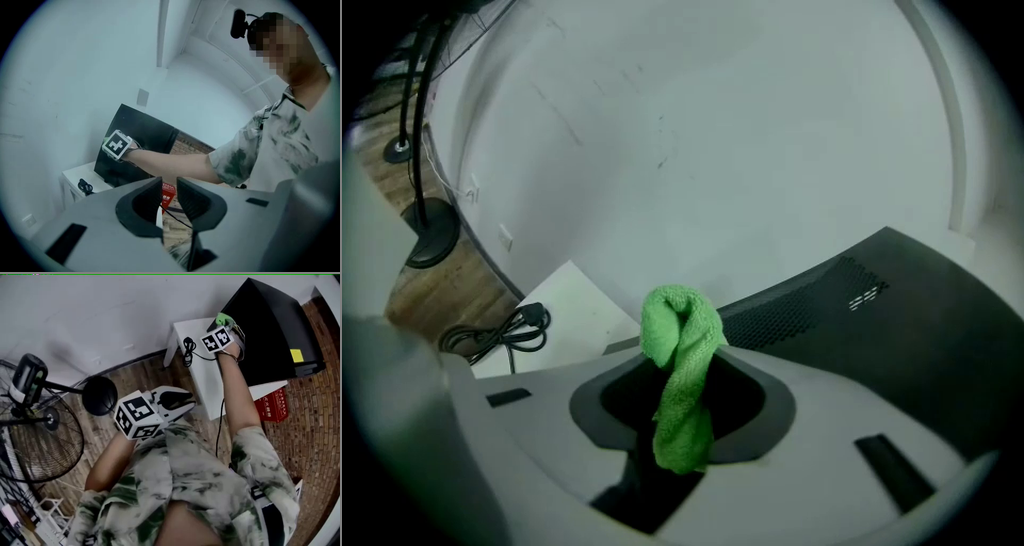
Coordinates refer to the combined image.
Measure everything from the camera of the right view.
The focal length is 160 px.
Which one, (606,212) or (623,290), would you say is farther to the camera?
(623,290)

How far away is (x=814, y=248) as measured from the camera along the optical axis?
0.350m

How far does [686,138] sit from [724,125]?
0.256 ft

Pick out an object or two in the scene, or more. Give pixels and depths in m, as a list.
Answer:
- twisted cloth (680,341): 0.086 m

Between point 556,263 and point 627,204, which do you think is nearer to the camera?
point 627,204

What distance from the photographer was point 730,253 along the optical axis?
0.380 m

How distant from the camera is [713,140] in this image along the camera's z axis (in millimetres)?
260

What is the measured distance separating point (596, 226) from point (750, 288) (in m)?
0.440

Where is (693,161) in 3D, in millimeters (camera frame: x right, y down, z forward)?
(16, -214, 285)

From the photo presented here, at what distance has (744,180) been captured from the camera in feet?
0.961

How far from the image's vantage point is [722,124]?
0.790ft

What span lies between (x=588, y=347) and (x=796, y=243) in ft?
1.690

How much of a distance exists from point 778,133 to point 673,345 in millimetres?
390

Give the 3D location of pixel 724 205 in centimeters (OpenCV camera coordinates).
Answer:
(8.3, -13.4, 32.6)

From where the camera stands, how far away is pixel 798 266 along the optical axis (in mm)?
377

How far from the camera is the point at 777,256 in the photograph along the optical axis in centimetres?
37.1

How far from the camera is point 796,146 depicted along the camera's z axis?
0.786 feet

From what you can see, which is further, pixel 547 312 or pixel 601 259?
pixel 601 259
